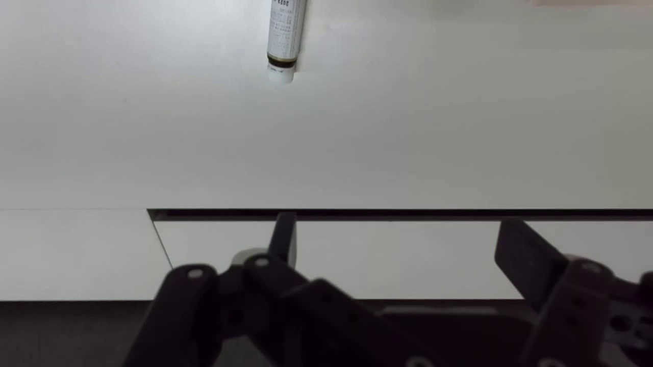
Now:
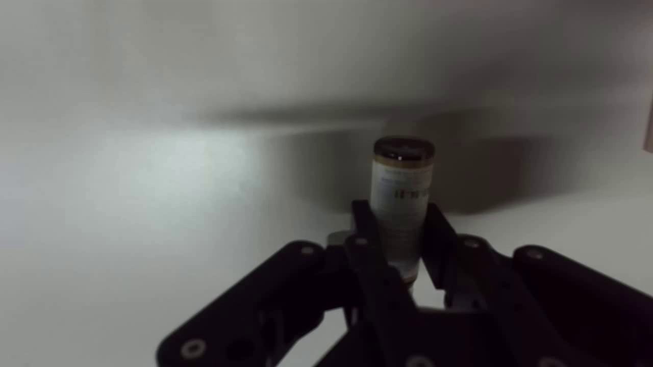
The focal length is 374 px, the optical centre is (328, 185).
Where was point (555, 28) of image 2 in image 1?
out of view
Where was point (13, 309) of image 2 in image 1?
[117, 60]
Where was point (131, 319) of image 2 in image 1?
[187, 77]
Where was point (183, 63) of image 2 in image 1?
out of view
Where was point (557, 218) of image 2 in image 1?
[456, 39]
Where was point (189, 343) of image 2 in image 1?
on the gripper
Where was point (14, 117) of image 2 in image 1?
out of view
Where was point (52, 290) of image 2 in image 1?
[141, 50]
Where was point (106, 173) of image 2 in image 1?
out of view
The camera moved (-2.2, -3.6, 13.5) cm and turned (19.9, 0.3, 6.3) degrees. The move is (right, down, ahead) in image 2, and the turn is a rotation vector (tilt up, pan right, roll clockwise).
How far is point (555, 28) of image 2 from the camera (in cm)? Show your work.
In image 1: out of view, so can't triangulate
Depth ≈ 15.8 cm
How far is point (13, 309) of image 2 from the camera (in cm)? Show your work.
In image 1: (117, 60)
Lens distortion: small
Without the rotation = (117, 60) rotated by (-19.9, -0.3, -6.3) degrees = (118, 217)
Disparity in x = 118 − 13 = 105 px
Pixels from centre = 118 − 328 = -210 px
Depth = (focal length × move right − pixels from centre × move ahead) ÷ disparity = (374 × (-2.2) − (-210) × 13.5) ÷ 105 = (-822.8 − (-2835)) ÷ 105 = 2012.2 ÷ 105 = 19.2 cm
